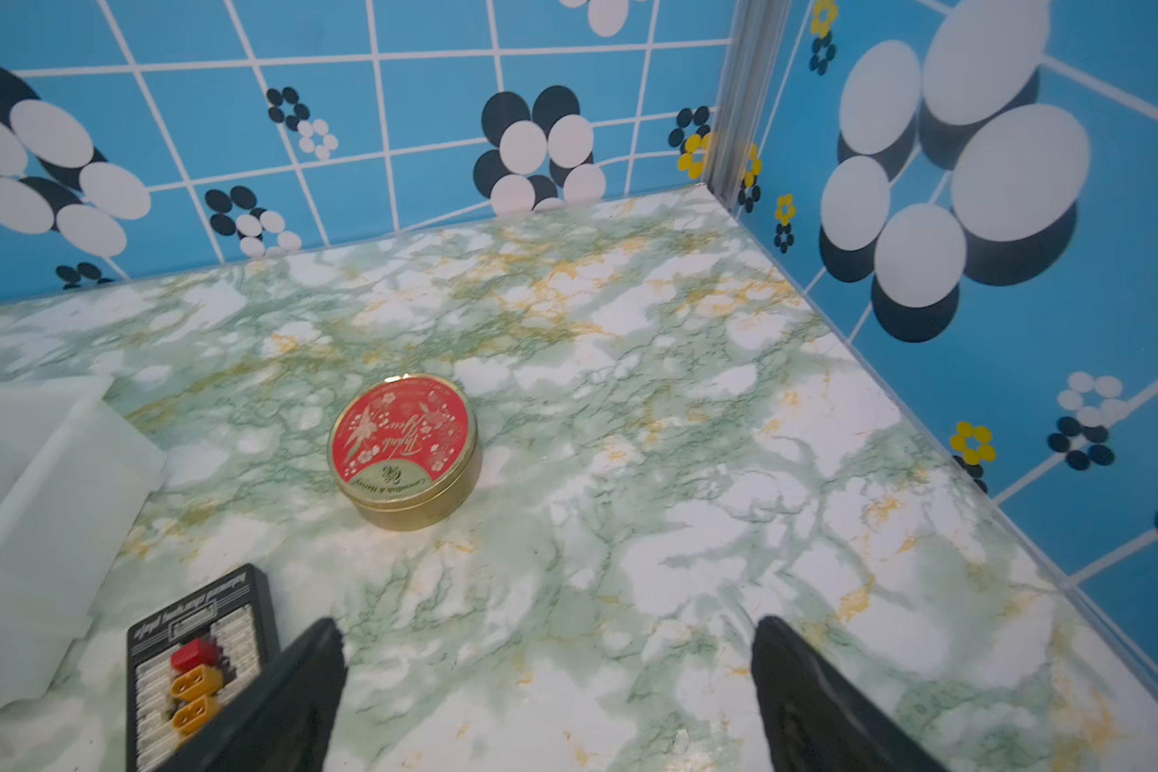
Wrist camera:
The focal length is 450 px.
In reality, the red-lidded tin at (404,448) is 9.3cm wide.
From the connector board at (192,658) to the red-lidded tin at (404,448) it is 14.6cm.
